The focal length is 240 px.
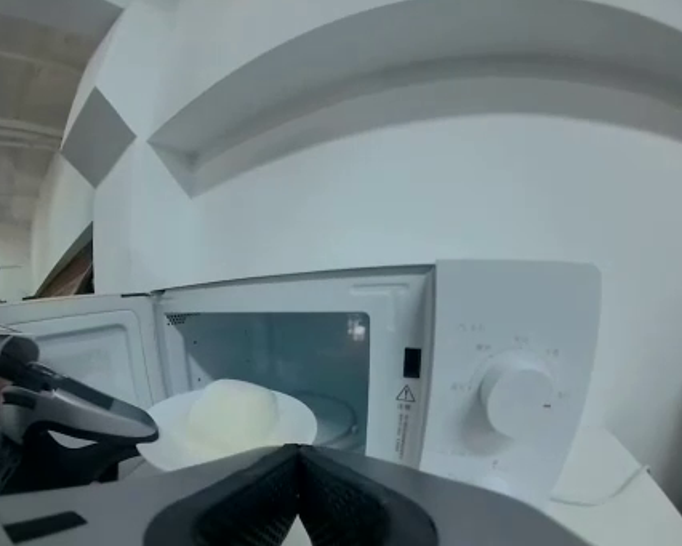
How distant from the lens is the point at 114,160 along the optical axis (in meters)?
0.567

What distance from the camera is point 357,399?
383 mm

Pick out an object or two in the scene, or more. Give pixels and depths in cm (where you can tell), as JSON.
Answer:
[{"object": "plate", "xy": [282, 428]}, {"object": "round knob", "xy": [519, 393], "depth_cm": 10.2}]

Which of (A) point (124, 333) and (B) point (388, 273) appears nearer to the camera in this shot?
(B) point (388, 273)

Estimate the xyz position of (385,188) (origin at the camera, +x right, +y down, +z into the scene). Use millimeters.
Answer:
(84, -161, 462)

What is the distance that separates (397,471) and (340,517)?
27 millimetres

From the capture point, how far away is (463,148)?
415 millimetres

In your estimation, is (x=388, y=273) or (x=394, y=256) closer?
(x=388, y=273)

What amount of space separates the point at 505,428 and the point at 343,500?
3.78 inches

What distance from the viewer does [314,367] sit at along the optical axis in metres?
0.452

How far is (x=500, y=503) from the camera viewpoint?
0.149ft

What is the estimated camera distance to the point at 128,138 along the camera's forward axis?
1.684 ft

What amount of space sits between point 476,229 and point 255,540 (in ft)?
1.544

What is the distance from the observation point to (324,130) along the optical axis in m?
0.513

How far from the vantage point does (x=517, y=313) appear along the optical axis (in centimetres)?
11.2

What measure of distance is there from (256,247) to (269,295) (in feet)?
1.284

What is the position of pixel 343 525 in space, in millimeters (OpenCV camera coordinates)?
(4, 86, 56)

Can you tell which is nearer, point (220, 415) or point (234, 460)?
point (234, 460)
